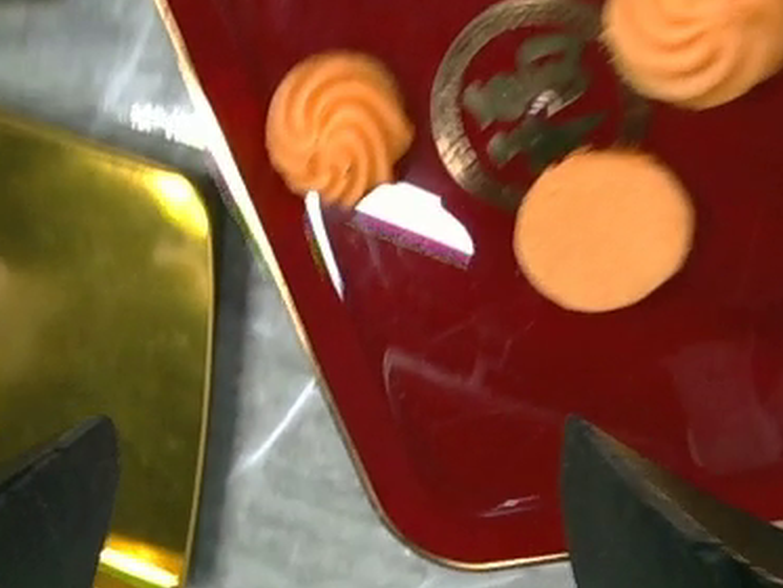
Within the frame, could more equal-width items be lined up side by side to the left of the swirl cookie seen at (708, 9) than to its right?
Yes

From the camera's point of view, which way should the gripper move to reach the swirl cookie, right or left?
Right

